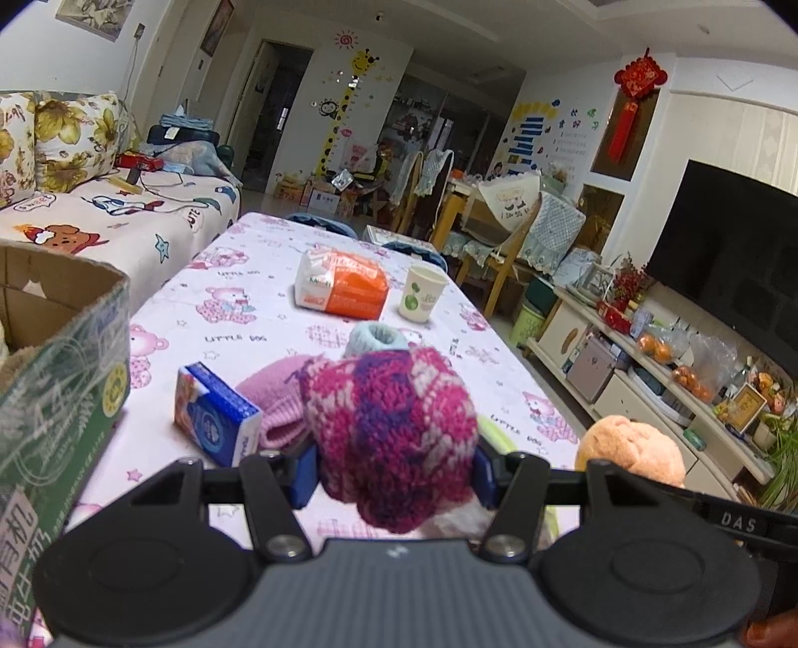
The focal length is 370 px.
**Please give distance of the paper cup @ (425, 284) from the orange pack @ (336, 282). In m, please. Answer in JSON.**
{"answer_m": 0.141}

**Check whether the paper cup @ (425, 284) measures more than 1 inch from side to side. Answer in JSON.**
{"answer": true}

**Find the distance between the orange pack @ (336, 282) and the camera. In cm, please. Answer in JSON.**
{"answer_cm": 47.4}

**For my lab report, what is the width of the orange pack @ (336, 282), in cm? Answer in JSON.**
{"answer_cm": 8.6}

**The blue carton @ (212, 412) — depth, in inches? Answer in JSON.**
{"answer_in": 8.3}

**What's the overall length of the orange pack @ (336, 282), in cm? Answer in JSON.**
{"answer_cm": 12.4}

